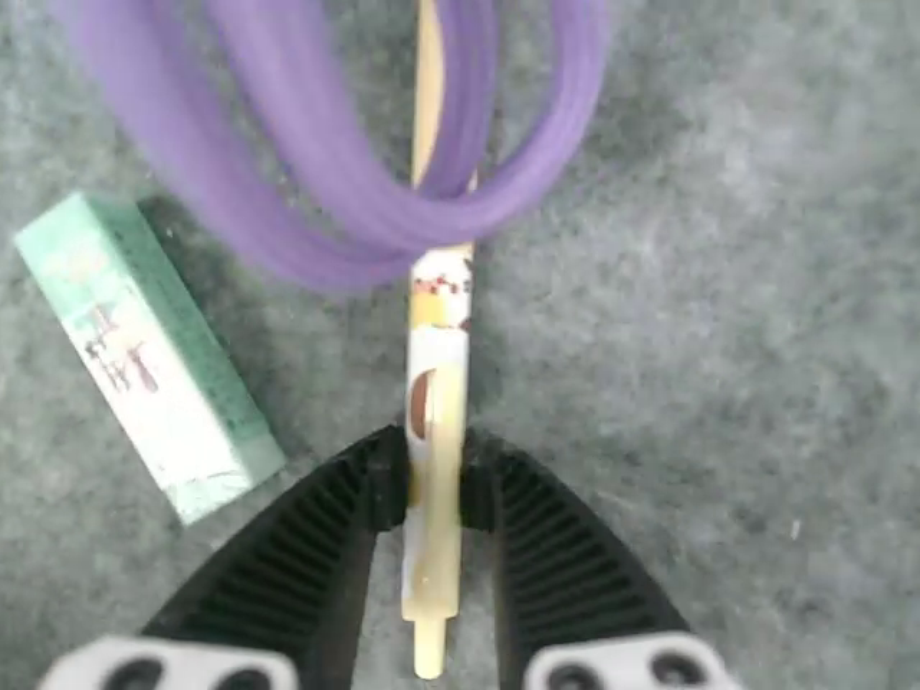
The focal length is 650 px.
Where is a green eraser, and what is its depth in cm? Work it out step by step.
Location: (145, 352)
Edge pixels: (60, 202), (238, 496)
Span in the image = √((238 − 60)² + (496 − 202)²) = 344 px
True span ≈ 6.1 cm
Depth = focal length × true span ÷ span in the image = 650 × 6.1 ÷ 344 = 11.5 cm
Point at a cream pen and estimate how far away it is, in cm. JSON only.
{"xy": [434, 390], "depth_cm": 11.7}
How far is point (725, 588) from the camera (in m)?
0.120
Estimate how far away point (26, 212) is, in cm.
13.3
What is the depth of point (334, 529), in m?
0.101
